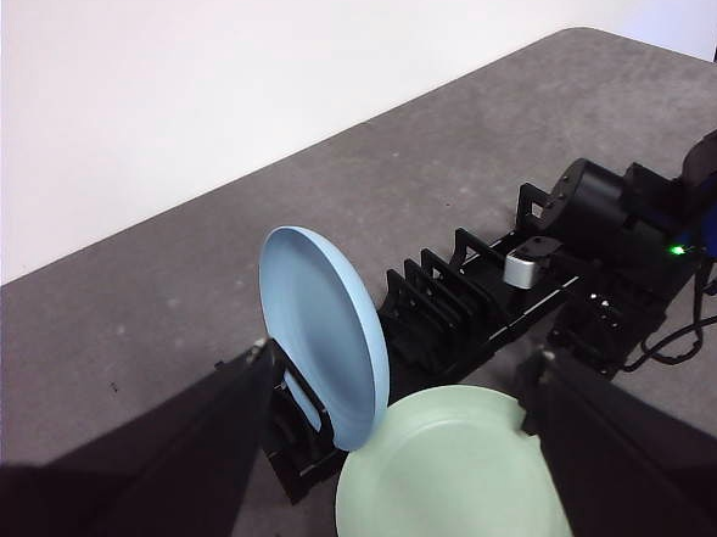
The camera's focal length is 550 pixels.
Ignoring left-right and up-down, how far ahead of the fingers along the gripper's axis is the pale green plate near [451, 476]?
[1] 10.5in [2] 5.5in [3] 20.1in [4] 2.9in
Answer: [1] 10.5in
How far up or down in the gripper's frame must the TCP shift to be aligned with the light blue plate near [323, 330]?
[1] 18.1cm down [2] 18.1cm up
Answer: [1] 18.1cm down
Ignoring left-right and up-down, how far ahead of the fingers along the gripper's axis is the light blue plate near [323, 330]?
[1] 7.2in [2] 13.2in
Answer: [2] 13.2in
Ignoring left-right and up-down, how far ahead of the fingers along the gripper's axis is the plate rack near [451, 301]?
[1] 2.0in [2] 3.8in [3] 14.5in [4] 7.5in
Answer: [3] 14.5in
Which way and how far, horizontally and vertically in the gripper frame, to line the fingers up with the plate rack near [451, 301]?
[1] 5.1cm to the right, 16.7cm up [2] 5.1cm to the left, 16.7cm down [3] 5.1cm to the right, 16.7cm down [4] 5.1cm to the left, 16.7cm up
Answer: [3] 5.1cm to the right, 16.7cm down
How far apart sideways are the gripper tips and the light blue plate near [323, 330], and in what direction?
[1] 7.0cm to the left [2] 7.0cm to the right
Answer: [1] 7.0cm to the left
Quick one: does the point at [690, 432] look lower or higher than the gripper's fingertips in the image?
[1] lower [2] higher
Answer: [1] lower
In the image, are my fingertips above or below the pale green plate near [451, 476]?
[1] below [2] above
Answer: [2] above
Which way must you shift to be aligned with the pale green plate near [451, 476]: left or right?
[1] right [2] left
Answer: [1] right
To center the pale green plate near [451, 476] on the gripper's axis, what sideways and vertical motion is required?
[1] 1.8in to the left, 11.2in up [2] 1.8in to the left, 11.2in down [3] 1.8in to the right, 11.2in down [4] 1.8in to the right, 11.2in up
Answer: [3] 1.8in to the right, 11.2in down
